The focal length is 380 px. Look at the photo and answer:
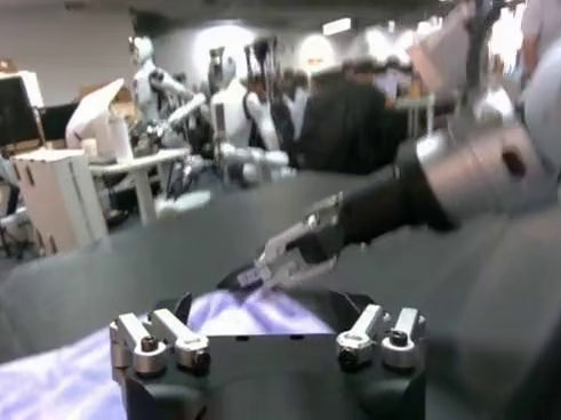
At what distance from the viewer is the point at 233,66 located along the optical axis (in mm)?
2138

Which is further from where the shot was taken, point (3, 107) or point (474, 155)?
point (3, 107)

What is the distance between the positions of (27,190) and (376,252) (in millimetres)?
1587

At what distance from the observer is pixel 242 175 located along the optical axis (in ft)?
7.319

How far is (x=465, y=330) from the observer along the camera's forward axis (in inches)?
11.94

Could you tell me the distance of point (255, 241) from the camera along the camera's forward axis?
531mm

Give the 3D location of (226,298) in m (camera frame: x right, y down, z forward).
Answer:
(-0.042, 0.069, 0.289)

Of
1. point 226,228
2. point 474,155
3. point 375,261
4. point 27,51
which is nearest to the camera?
point 474,155

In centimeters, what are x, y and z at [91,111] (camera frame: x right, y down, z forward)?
(-124.8, -65.4, 239.1)

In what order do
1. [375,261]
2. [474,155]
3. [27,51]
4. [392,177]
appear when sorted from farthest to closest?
[27,51]
[375,261]
[392,177]
[474,155]

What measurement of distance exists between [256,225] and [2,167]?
344.0 cm

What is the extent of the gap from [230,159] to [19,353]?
1.551 metres

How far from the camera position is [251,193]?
2.550 ft

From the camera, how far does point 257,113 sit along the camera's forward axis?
204.2cm

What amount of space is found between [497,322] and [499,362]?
4.9 centimetres

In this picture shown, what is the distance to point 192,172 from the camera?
2.342 metres

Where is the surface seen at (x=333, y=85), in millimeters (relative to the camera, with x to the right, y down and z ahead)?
(399, -967, 2978)

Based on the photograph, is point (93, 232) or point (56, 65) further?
point (56, 65)

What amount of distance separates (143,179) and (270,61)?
1.651 metres

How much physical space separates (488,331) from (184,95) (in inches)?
112.41

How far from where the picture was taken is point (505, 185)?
8.53 inches

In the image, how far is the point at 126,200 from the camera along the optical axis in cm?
363.6

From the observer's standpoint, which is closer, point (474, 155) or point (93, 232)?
point (474, 155)
